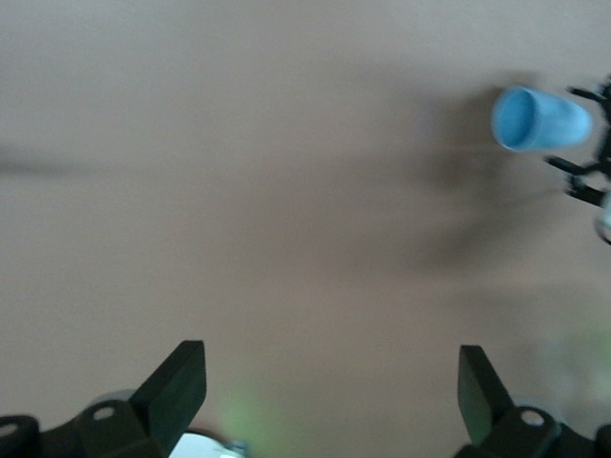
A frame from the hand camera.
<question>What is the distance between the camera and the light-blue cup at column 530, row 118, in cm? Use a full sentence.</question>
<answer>Measured from the camera, the light-blue cup at column 530, row 118 is 53.1 cm away.</answer>
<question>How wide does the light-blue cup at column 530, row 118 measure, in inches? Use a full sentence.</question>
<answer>The physical width of the light-blue cup at column 530, row 118 comes out to 2.6 in.</answer>
